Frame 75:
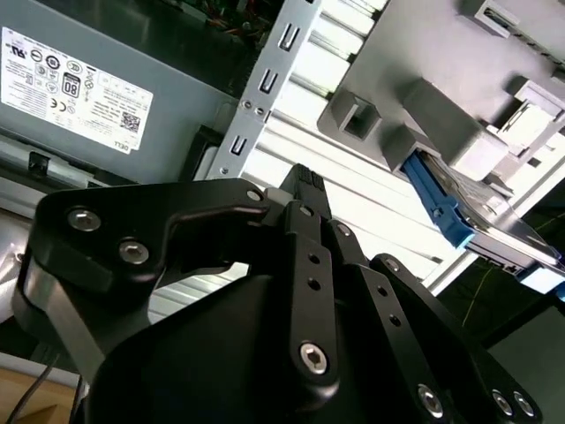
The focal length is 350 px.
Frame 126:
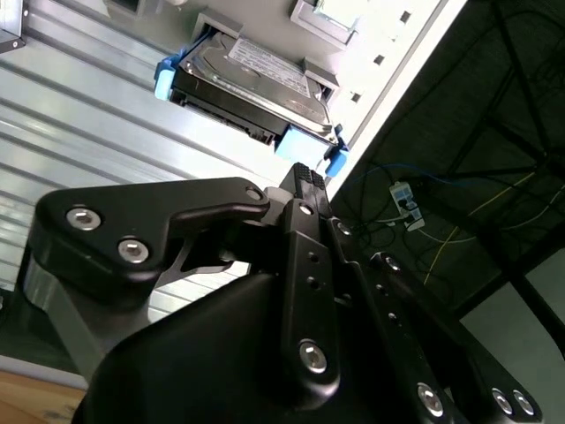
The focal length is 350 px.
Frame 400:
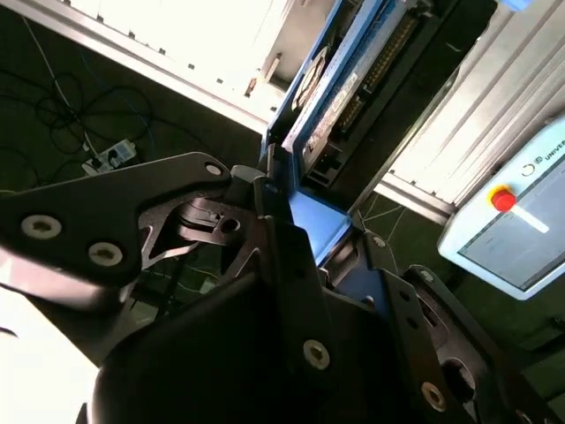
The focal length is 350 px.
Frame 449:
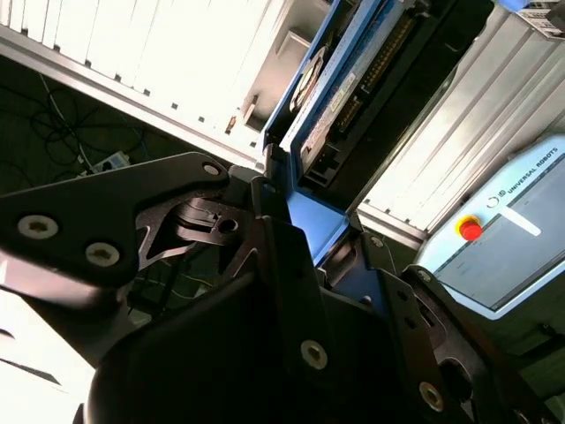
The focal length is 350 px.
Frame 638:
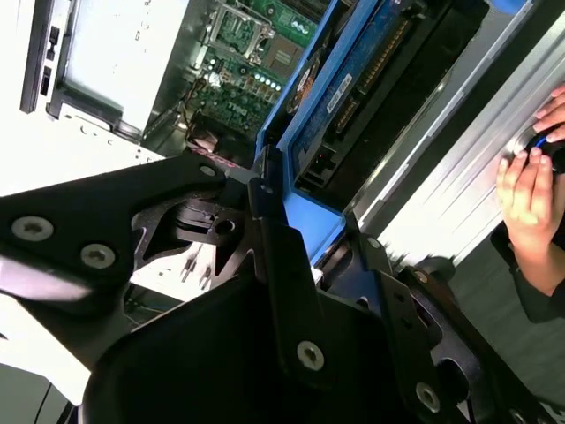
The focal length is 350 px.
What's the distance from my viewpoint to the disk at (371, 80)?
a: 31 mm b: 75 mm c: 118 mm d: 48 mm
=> c
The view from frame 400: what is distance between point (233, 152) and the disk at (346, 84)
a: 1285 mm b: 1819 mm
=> a
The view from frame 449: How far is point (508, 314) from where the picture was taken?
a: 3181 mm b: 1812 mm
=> b
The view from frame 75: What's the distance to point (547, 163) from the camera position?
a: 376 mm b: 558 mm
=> a
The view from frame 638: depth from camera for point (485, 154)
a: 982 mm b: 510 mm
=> b
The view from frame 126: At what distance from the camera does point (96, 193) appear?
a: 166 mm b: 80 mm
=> b
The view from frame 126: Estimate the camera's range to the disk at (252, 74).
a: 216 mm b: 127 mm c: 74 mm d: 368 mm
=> a
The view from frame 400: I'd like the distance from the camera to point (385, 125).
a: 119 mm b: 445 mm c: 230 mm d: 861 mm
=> a
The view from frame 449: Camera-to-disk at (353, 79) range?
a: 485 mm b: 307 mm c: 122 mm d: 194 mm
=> c
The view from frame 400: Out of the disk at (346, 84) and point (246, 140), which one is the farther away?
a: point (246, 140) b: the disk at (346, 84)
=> a
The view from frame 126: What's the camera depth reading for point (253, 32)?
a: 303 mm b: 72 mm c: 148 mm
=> a
